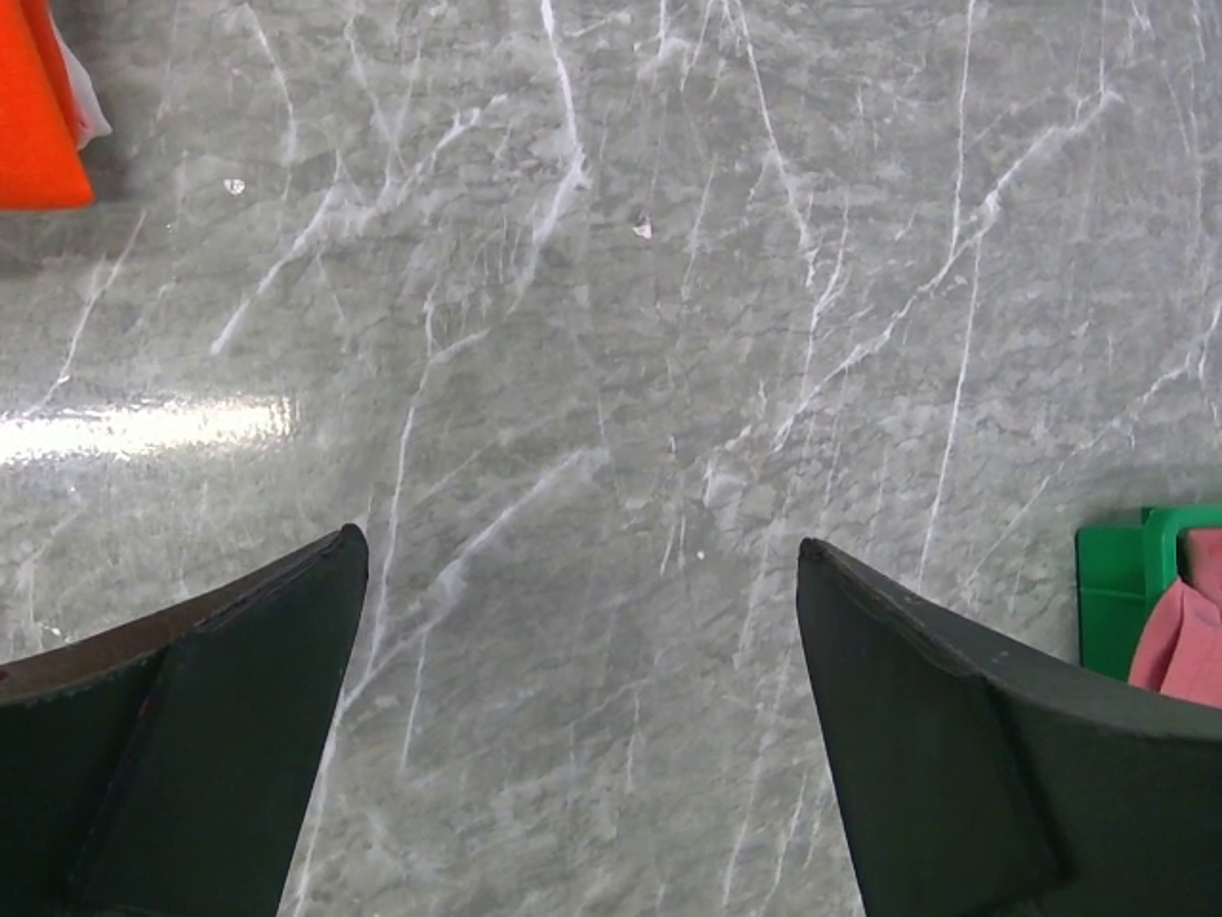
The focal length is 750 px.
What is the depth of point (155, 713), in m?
0.081
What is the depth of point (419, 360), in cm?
31.7
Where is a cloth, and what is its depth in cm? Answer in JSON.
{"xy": [1177, 660], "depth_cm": 39.1}
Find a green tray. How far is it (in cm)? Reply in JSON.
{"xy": [1127, 562], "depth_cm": 42.9}
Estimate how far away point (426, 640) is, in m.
0.315
